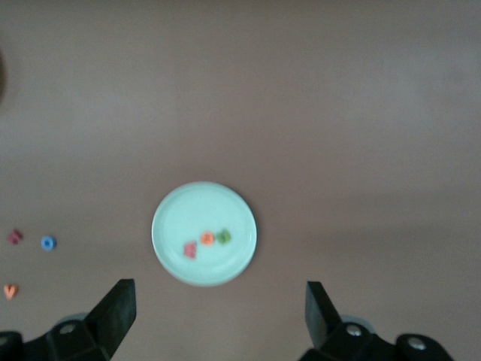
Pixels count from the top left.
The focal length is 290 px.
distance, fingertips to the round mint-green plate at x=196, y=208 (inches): 16
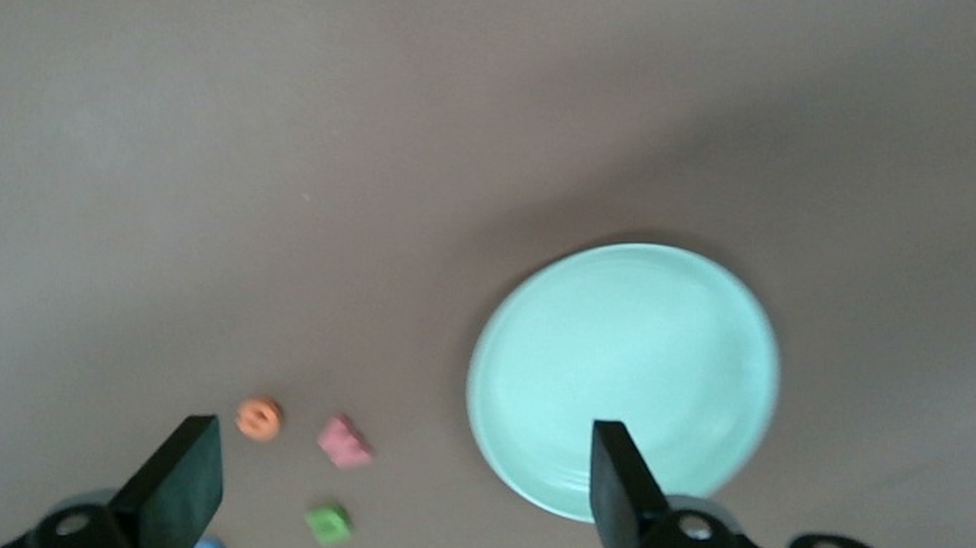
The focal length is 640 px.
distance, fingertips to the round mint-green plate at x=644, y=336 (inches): 12
